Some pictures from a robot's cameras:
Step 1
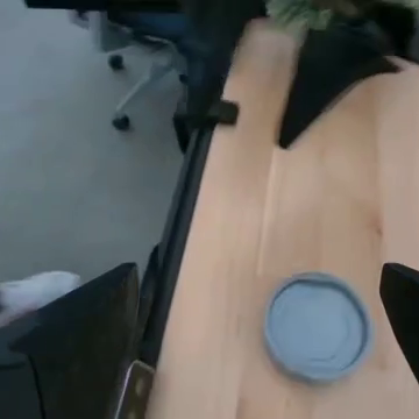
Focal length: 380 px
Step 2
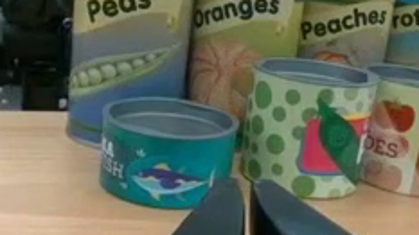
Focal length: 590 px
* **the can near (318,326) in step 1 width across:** 6.5 centimetres
